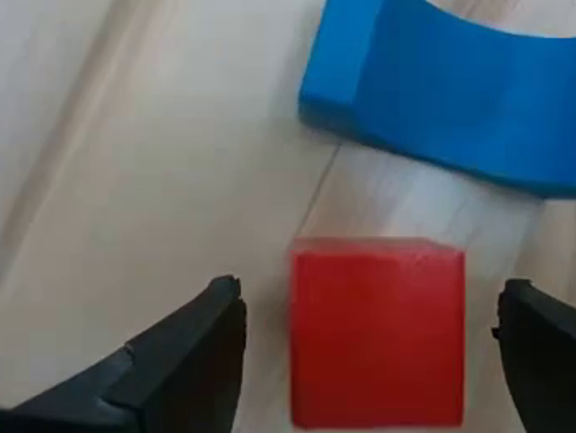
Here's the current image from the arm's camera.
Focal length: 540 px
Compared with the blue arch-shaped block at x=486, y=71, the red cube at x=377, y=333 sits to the left in the photo.
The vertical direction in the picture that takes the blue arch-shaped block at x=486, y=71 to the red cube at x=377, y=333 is down.
